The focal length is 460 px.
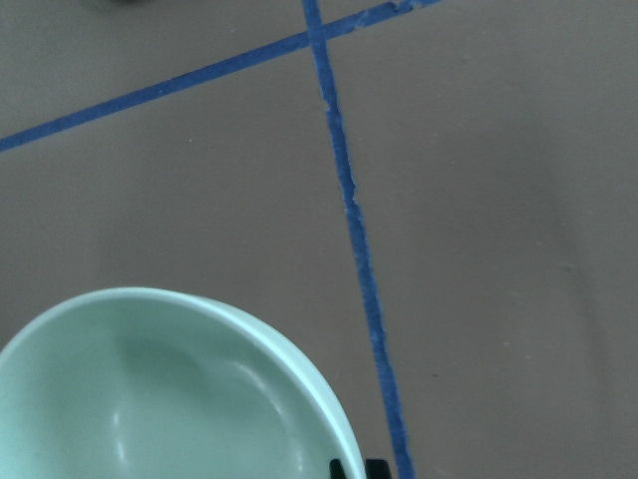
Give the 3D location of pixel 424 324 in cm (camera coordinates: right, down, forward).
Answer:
(6.0, 5.0, 26.7)

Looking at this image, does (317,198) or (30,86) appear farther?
(30,86)

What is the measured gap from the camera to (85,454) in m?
0.195

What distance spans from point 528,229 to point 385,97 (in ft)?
0.364

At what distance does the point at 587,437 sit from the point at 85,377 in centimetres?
24.9

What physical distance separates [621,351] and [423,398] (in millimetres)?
106

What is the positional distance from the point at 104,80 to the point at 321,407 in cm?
28.4

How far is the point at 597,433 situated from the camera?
0.791 ft

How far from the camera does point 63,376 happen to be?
18.9cm

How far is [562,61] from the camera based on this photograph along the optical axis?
0.246 metres

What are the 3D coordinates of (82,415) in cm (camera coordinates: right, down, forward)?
(-10.1, 7.5, 19.4)

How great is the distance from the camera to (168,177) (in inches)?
12.43

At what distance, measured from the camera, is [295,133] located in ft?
0.949

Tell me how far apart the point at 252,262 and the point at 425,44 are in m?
0.168

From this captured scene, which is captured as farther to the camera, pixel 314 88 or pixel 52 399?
pixel 314 88

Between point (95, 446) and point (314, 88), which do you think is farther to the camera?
point (314, 88)

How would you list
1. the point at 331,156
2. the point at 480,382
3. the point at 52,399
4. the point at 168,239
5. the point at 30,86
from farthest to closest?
the point at 30,86 → the point at 168,239 → the point at 331,156 → the point at 480,382 → the point at 52,399

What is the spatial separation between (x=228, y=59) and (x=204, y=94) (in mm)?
28

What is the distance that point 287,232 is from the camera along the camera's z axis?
0.291 meters

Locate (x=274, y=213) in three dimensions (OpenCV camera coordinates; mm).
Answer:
(-29, -16, 293)

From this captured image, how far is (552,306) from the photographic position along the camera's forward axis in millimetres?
248

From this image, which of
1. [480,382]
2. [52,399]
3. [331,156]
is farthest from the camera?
[331,156]

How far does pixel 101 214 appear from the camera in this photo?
0.332m
